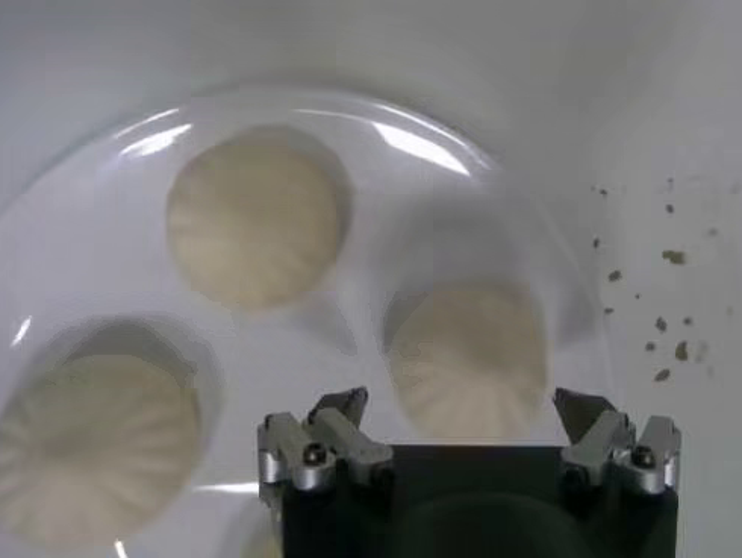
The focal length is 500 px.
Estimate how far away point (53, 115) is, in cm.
25.6
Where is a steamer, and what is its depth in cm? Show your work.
Location: (468, 357)
Edges: (386, 358), (547, 358)
Size in the image = 547 - 386 = 161 px
True size ≈ 8.7 cm
Distance = focal length · true size / size in the image = 500 · 8.7 / 161 = 27.0 cm
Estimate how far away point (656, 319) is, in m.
0.305
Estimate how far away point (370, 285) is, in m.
0.268
